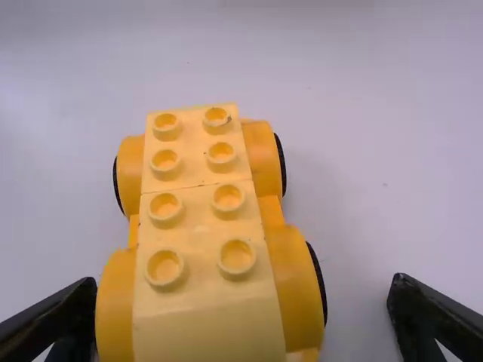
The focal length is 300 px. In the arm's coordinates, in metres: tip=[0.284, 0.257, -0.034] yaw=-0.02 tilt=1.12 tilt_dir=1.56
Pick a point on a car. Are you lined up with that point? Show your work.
Car: at (200, 219)
Going straight down, the gripper lands at: (244, 292)
Gap right in the picture ≈ -0.010 m
Gap up in the picture ≈ 0.008 m
Picture right, in the arm's axes = (cos(yaw), sin(yaw)) = (cos(-0.02), sin(-0.02)) = (1.000, -0.020)
Picture up, in the arm's axes = (-sin(yaw), cos(yaw)) = (0.020, 1.000)
Move = gap right * picture right + gap up * picture up = -0.010 * (1.000, -0.020) + 0.008 * (0.020, 1.000) = (-0.010, 0.008) m
Goal = tip + move = (0.284, 0.257) + (-0.010, 0.008) = (0.274, 0.265) m
Distance to move = sqrt((-0.010)^2 + 0.008^2) = 0.013 m
Lined up (within 0.02 m)? 0.013 < 0.02, so yes
